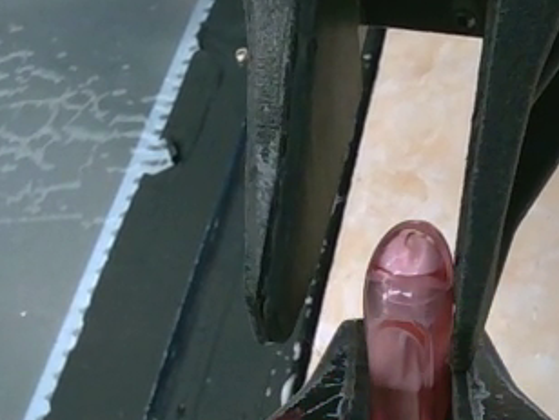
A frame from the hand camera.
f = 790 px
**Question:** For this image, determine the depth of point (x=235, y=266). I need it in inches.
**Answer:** It's roughly 14.8 in from the lens.

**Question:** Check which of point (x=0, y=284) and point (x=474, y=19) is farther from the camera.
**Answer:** Point (x=0, y=284) is further.

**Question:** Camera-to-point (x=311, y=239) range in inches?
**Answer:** It's 4.7 in away.

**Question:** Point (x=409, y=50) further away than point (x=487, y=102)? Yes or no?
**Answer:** yes

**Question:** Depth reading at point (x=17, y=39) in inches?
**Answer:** Its depth is about 22.6 in.

